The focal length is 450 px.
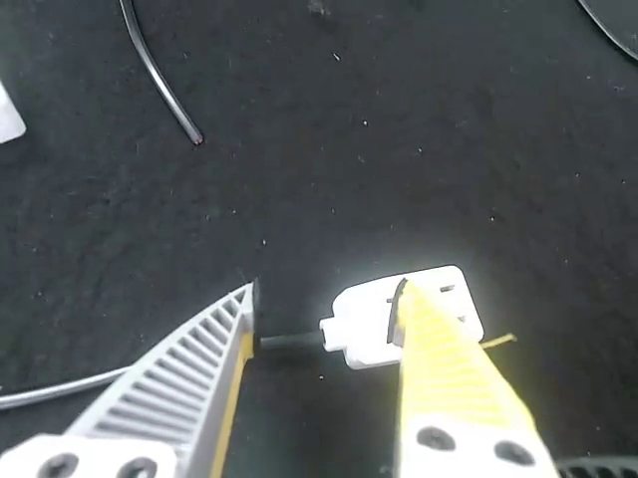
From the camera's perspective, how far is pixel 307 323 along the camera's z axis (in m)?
0.173

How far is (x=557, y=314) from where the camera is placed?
19.2 centimetres

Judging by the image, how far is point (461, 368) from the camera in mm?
94

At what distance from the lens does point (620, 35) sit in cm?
27.5

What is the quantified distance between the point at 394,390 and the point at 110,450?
0.121 meters

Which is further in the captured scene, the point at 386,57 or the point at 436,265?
the point at 386,57

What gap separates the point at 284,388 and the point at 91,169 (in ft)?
0.380

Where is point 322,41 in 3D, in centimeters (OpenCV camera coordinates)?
(0.8, -9.9, 23.4)

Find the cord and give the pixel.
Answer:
[289, 341]

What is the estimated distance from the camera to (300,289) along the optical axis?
17.8 cm

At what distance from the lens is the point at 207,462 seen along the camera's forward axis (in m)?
0.079

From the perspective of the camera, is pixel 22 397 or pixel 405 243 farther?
pixel 405 243

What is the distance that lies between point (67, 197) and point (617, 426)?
233 mm

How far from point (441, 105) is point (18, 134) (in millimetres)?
191

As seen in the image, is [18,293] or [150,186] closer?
[18,293]

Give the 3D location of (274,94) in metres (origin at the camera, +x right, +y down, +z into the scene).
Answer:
(-0.015, -0.066, 0.215)

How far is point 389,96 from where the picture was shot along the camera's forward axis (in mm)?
226

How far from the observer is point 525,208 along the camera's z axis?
0.694 ft
